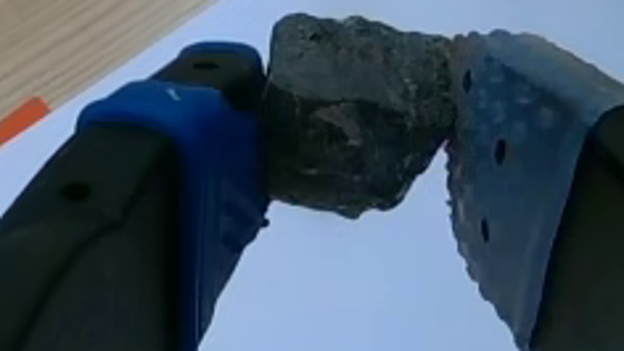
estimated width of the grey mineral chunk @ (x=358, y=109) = 2.4 centimeters
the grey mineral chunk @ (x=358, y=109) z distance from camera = 12.7 centimeters
